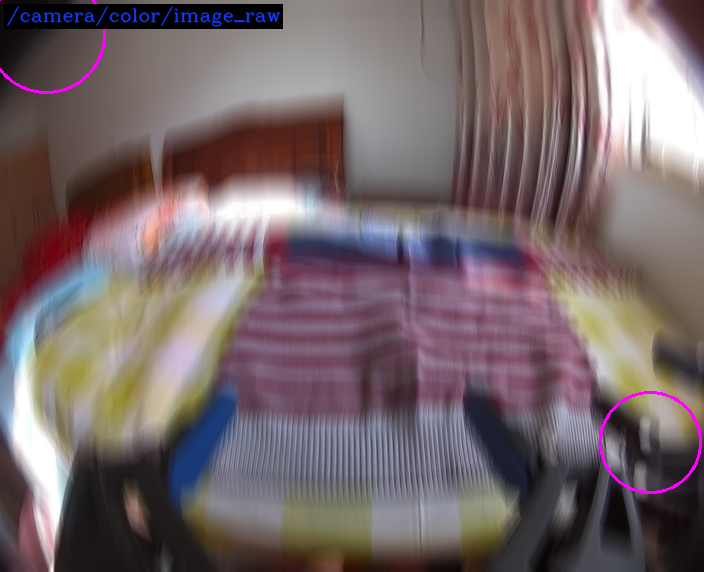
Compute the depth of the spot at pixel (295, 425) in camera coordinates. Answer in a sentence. The distance from the camera to the spot at pixel (295, 425) is 7.3 inches.
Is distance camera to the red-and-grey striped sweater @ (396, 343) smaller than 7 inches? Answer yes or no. No
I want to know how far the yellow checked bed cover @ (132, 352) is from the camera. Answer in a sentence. The yellow checked bed cover @ (132, 352) appears at a camera distance of 9.7 inches.
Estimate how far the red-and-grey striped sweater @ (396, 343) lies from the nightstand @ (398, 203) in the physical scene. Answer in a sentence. Measured in 3D, the distance from the nightstand @ (398, 203) to the red-and-grey striped sweater @ (396, 343) is 55.6 inches.
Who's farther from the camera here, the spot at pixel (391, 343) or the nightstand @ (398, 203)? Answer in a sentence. Between the spot at pixel (391, 343) and the nightstand @ (398, 203), the object deeper in the scene is the nightstand @ (398, 203).
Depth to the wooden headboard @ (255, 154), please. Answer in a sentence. The range from the camera to the wooden headboard @ (255, 154) is 61.0 inches.
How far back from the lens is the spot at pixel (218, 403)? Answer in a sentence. The range from the camera to the spot at pixel (218, 403) is 3.6 inches.
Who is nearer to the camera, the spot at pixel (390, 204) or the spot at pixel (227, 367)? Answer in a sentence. The nearer to the camera, of the spot at pixel (390, 204) and the spot at pixel (227, 367), is the spot at pixel (227, 367).
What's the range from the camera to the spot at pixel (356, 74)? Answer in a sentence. As far as I can tell, the spot at pixel (356, 74) is 50.2 inches from the camera.
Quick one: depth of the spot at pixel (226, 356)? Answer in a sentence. From the lens, the spot at pixel (226, 356) is about 9.4 inches away.
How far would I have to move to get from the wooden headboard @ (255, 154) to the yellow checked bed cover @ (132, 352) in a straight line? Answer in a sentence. The actual distance between the wooden headboard @ (255, 154) and the yellow checked bed cover @ (132, 352) is close to 68.5 inches.
